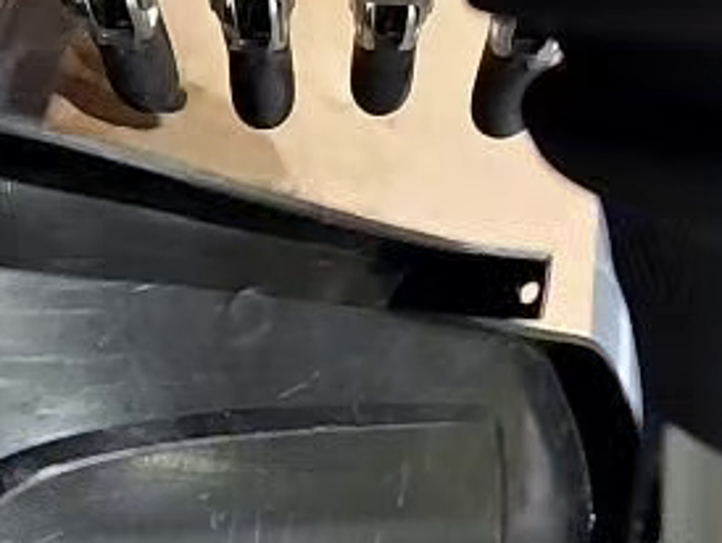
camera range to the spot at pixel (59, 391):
17 cm
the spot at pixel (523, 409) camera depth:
27 cm
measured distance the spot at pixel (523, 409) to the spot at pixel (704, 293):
21 cm
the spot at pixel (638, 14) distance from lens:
6 cm
